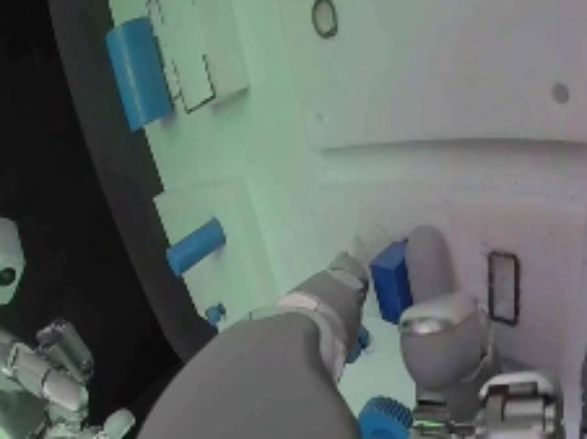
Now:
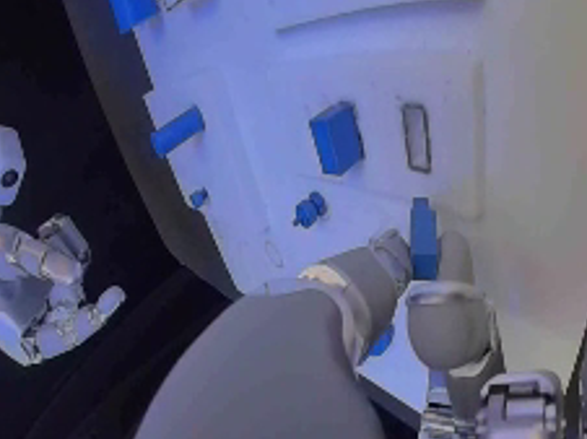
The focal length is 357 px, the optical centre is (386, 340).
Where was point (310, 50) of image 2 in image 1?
[365, 176]
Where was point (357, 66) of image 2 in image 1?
[430, 203]
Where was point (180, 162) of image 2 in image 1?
[197, 280]
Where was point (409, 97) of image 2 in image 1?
[497, 244]
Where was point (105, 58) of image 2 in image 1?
[111, 151]
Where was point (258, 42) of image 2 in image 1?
[297, 159]
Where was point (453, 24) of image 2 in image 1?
[555, 167]
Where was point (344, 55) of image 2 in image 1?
[413, 189]
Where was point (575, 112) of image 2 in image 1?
out of view
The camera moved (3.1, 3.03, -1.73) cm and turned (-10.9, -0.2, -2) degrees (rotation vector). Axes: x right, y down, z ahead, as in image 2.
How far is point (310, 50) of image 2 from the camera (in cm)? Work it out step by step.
Match in image 1: (365, 176)
Lens distortion: too large to triangulate
Estimated depth: about 14.8 cm
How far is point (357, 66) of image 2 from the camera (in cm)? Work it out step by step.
Match in image 1: (430, 203)
Lens distortion: too large to triangulate
Estimated depth: about 13.4 cm
